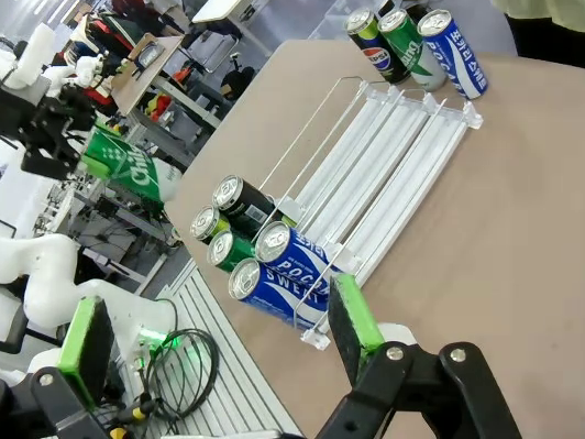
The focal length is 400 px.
(1) Can you tell whether the blue can at (284, 251) is broader than 2 cm? Answer yes or no.
Solution: yes
(2) Figure out the length of the blue can at (284, 251). Roughly is fine.
Solution: Around 9 cm, longest side.
